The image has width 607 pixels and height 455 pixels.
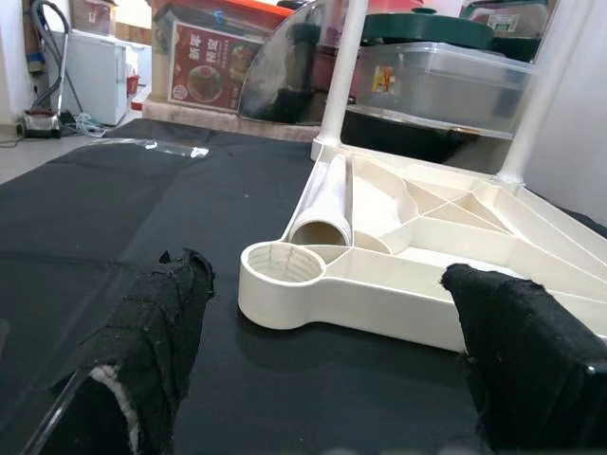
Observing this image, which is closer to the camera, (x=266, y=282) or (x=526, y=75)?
(x=266, y=282)

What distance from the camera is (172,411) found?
7.4 centimetres

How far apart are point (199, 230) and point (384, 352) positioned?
0.645 feet

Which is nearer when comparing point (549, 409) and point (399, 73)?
point (549, 409)

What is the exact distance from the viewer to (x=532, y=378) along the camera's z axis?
70 millimetres

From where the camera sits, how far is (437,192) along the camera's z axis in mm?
561

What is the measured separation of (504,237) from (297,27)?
855 mm

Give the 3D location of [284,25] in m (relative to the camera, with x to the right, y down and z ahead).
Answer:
(-0.059, -0.516, 0.978)

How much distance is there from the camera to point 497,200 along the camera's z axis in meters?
0.568

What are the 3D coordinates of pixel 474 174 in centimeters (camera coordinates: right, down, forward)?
(27.2, -8.5, 62.2)

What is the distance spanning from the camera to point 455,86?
770mm

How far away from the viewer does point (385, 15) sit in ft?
2.637

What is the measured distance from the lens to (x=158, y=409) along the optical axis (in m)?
0.070

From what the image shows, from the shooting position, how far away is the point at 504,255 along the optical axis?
15.07 inches

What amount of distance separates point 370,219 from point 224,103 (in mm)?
731

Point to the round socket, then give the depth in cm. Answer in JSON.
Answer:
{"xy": [282, 266], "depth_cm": 27.1}

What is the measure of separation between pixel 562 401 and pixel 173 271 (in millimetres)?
77

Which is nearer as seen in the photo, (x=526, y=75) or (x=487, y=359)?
(x=487, y=359)
